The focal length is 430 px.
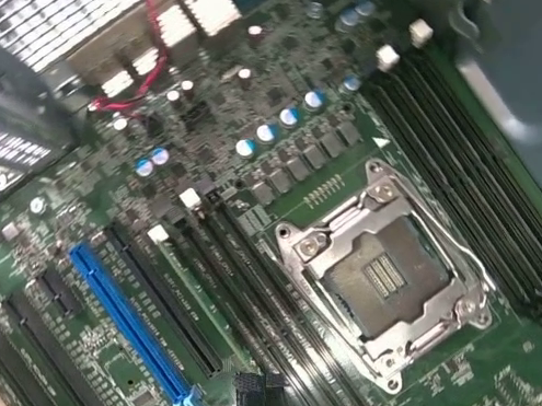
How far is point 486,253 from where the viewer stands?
223 millimetres

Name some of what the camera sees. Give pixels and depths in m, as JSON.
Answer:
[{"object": "empty CPU socket", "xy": [383, 278], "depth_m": 0.221}, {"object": "motherboard", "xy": [326, 114], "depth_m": 0.225}]

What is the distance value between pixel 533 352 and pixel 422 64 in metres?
0.159

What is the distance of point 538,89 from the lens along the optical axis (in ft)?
0.666

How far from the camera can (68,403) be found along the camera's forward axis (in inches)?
8.06

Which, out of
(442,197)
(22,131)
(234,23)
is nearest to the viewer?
(22,131)

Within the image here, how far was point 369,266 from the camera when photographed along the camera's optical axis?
0.722 ft

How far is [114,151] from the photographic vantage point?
0.708 ft

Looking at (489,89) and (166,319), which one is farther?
(489,89)

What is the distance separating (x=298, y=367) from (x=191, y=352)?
55 millimetres

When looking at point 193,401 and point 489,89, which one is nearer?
point 193,401

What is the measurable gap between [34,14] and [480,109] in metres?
0.208

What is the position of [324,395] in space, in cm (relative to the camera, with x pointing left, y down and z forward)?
(-2.7, 9.7, 21.4)

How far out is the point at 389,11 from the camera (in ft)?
0.760

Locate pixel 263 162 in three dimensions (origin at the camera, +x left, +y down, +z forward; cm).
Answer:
(0.4, -2.0, 22.0)

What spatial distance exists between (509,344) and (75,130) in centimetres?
24.8

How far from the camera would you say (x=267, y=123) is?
22.2cm

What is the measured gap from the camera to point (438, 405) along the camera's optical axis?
8.68 inches
